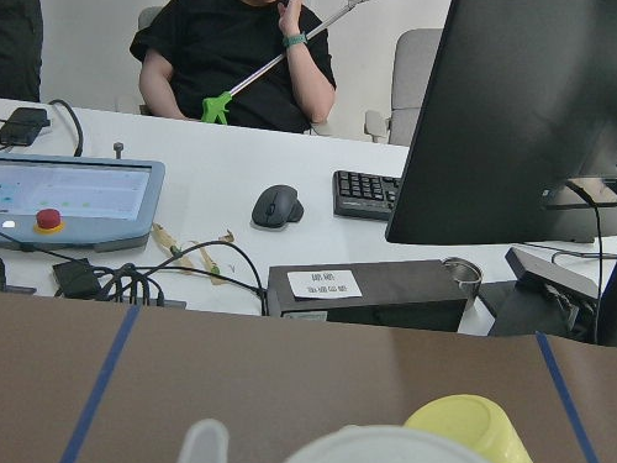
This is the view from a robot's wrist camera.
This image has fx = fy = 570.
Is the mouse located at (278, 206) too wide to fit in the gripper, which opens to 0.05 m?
yes
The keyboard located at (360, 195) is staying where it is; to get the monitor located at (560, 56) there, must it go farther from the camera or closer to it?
farther
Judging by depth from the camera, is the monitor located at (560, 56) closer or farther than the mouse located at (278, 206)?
closer
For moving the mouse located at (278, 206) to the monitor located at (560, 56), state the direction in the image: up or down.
up
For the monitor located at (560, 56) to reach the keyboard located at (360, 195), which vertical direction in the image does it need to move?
down
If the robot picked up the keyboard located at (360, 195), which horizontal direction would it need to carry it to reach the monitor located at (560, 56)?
right
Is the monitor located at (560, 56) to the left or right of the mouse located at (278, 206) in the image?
right
